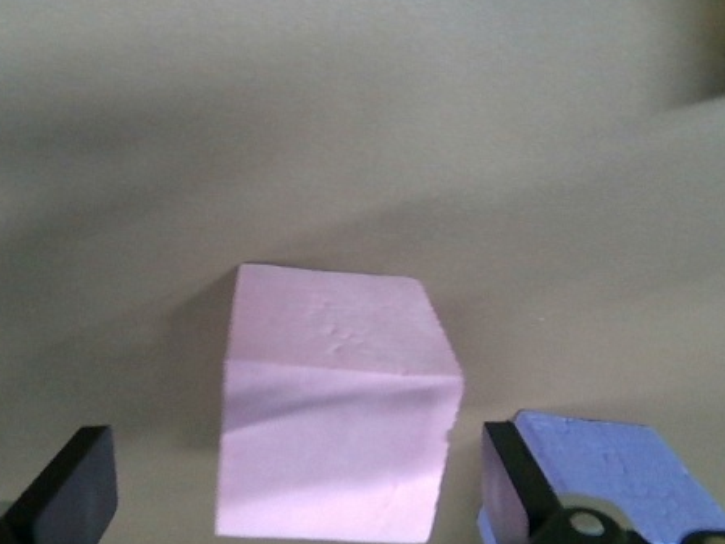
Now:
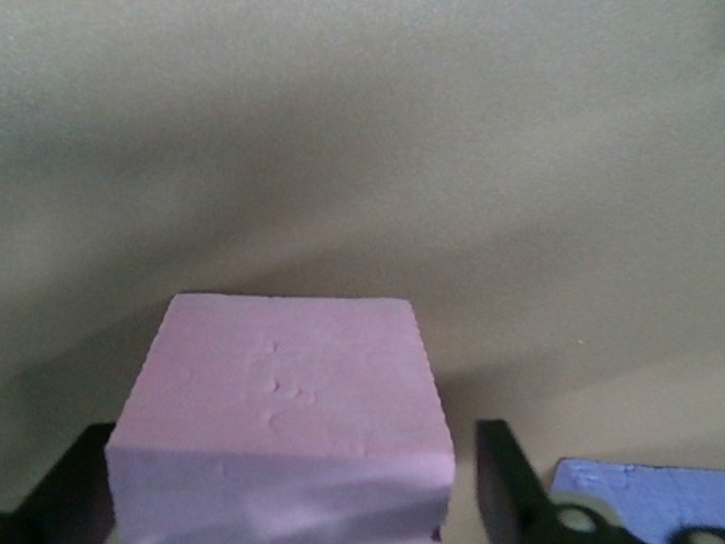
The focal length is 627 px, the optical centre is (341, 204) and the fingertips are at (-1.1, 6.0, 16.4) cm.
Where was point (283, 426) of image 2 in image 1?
[345, 355]
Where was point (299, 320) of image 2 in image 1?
[340, 288]
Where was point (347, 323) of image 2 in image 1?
[376, 292]
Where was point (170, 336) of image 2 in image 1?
[246, 293]
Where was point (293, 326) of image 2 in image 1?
[337, 292]
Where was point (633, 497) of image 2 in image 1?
[572, 438]
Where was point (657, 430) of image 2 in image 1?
[592, 391]
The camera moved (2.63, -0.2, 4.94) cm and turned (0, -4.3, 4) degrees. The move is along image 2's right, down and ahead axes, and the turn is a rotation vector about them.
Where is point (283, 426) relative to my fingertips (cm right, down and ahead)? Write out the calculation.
Same point in image 1: (345, 355)
Lens distortion: small
With the camera's turn undone = (345, 355) rotated by (0, 4.3, -4) degrees = (403, 353)
Parallax in x = 403 − 283 = 120 px
Pixels from centre = 403 − 341 = 62 px
Depth = (focal length × move right − pixels from centre × move ahead) ÷ parallax = (627 × 2.63 − 62 × 4.94) ÷ 120 = (1649.01 − 306.28) ÷ 120 = 1342.73 ÷ 120 = 11.2 cm
Right of the camera = (x − centre x) × depth ÷ focal length = (283 − 341) × 11.2 ÷ 627 = -1.0 cm
Down from the camera = (y − centre y) × depth ÷ focal length = (426 − 204) × 11.2 ÷ 627 = 4.0 cm
Offset = (right, down, depth) − fingertips = (-1.0, 4.0, 11.2) − (-1.1, 6.0, 16.4) = (0.1, -2.0, -5.2) cm
If I closed now, would that point be between the fingertips? no
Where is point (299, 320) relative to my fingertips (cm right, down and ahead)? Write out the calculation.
Same point in image 1: (340, 288)
Lens distortion: small
With the camera's turn undone = (340, 288) rotated by (0, 4.3, -4) degrees = (393, 286)
Parallax in x = 393 − 299 = 94 px
Pixels from centre = 393 − 341 = 52 px
Depth = (focal length × move right − pixels from centre × move ahead) ÷ parallax = (627 × 2.63 − 52 × 4.94) ÷ 94 = (1649.01 − 256.88) ÷ 94 = 1392.13 ÷ 94 = 14.8 cm
Right of the camera = (x − centre x) × depth ÷ focal length = (299 − 341) × 14.8 ÷ 627 = -1.0 cm
Down from the camera = (y − centre y) × depth ÷ focal length = (320 − 204) × 14.8 ÷ 627 = 2.7 cm
Offset = (right, down, depth) − fingertips = (-1.0, 2.7, 14.8) − (-1.1, 6.0, 16.4) = (0.1, -3.3, -1.6) cm
If I closed now, would that point be between the fingertips? no
